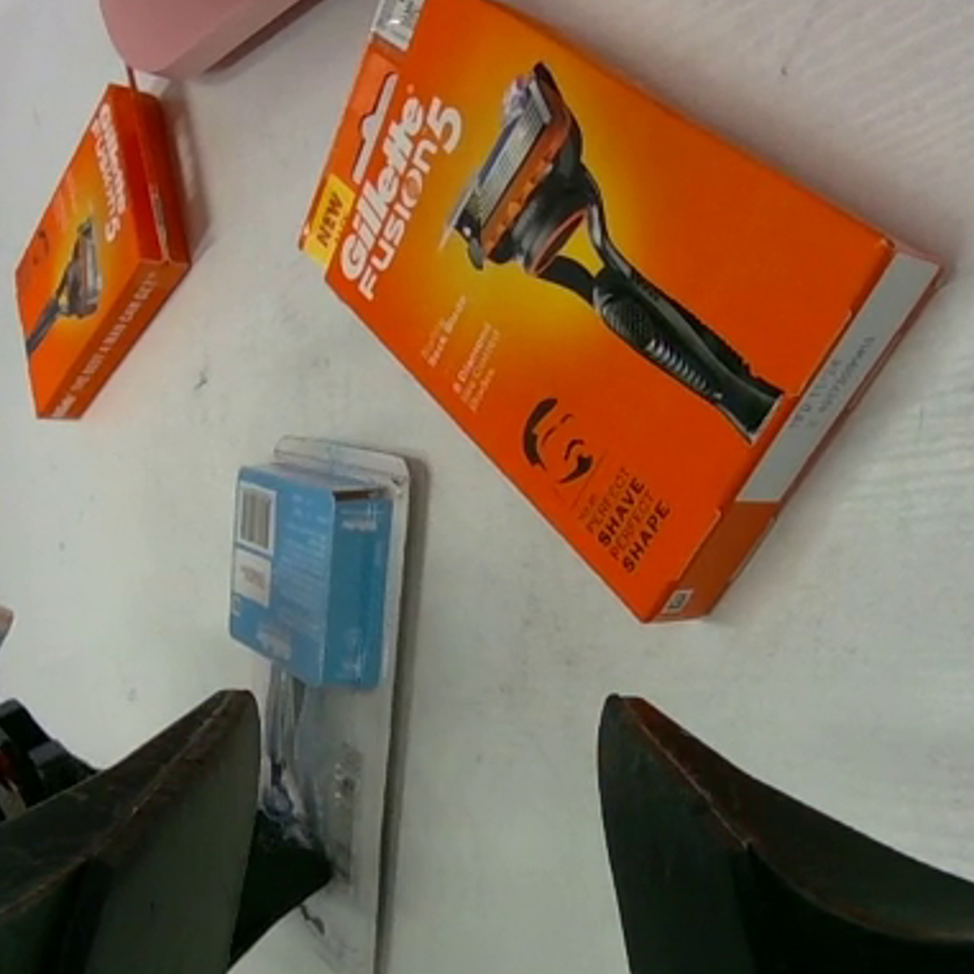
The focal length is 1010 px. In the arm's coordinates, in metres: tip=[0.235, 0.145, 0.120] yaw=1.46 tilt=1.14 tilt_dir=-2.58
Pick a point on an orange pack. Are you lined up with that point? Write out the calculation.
Orange pack: pixel (648, 318)
Going straight down, the gripper lands at: (860, 632)
Offset right in the picture ~ -0.041 m
Offset up in the picture ~ 0.071 m
Picture right, in the arm's axes = (cos(yaw), sin(yaw)) = (cos(1.46), sin(1.46)) = (0.111, 0.994)
Picture up, in the arm's axes = (-sin(yaw), cos(yaw)) = (-0.994, 0.111)
Move = offset right * picture right + offset up * picture up = -0.041 * (0.111, 0.994) + 0.071 * (-0.994, 0.111) = (-0.075, -0.033) m
Target = tip + move = (0.235, 0.145) + (-0.075, -0.033) = (0.160, 0.112) m
Length of the move = sqrt((-0.075)**2 + (-0.033)**2) = 0.082 m
Lined up (within 0.02 m)? 0.082 >= 0.02, so no
